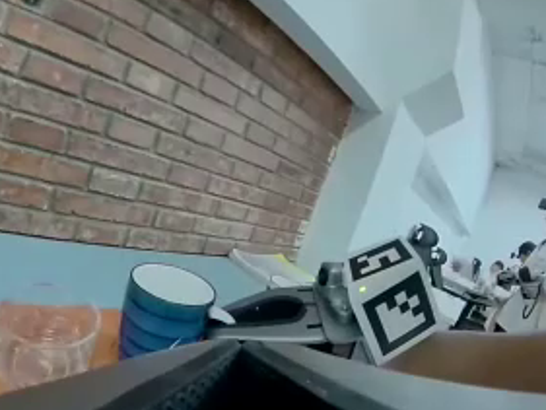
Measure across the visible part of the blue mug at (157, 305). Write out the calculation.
Physical span ≈ 7.6 cm
Edge pixels: (122, 313), (213, 293)
Apparent span = √((213 - 122)² + (313 - 293)²) = 93 px
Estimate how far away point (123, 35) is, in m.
0.52
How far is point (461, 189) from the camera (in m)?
2.36
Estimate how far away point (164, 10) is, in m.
0.55
